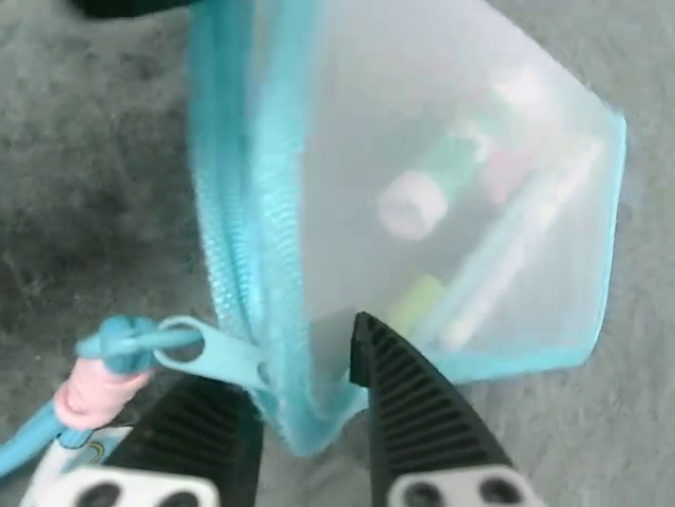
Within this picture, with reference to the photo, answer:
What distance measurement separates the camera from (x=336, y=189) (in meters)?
0.180

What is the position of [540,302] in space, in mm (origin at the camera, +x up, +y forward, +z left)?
(-23, 225, -91)

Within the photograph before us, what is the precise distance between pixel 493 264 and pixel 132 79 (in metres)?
0.161

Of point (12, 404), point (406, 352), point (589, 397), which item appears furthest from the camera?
point (589, 397)

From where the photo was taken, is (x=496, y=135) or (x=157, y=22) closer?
(x=157, y=22)

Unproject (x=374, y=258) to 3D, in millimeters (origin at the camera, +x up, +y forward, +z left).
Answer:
(-2, 184, -11)

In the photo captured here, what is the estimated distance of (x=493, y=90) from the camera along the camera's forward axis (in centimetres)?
21.7

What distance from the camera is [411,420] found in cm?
9.4

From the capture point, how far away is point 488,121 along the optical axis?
21.4 cm

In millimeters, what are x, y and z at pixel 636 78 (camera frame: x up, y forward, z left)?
(100, 271, -164)

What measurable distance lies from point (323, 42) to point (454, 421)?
14.7cm

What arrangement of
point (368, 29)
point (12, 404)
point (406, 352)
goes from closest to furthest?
point (406, 352), point (12, 404), point (368, 29)

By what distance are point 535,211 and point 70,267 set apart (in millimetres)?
192

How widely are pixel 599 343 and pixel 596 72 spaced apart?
0.145 metres

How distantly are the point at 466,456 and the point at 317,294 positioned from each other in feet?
0.320

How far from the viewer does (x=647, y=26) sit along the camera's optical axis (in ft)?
0.911

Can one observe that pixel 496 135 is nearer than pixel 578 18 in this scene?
Yes

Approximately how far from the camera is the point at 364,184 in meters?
0.184

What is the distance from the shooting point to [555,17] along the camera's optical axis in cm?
24.8

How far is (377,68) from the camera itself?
0.190 m

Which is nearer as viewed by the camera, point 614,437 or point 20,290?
point 20,290

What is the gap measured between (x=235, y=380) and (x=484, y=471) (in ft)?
0.175

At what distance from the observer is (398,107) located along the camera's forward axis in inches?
7.58
